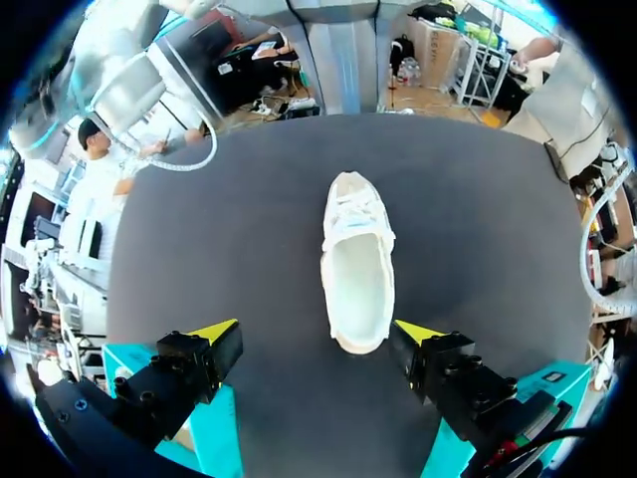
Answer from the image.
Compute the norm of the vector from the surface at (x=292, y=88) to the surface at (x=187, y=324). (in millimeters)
The distance is about 2094 mm.
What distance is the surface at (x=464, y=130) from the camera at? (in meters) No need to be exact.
Roughly 0.39 m from the viewpoint.
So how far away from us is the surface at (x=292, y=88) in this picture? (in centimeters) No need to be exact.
Approximately 163 cm.
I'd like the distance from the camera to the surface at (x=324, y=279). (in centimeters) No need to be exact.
That's 26 cm.
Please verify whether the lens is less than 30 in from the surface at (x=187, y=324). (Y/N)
Y
